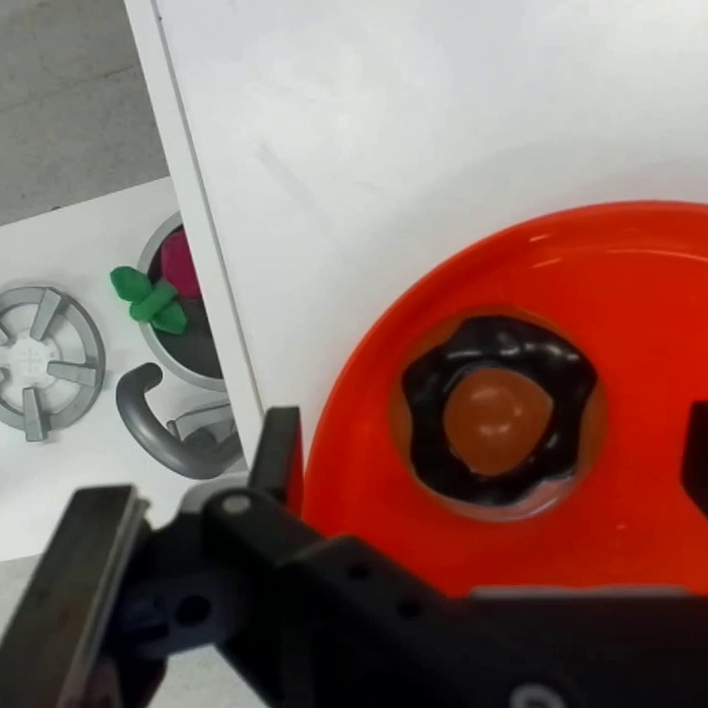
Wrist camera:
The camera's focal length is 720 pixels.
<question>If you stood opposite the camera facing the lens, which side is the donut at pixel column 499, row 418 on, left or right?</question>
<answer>left</answer>
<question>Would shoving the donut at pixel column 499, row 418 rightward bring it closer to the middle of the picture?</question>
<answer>no</answer>
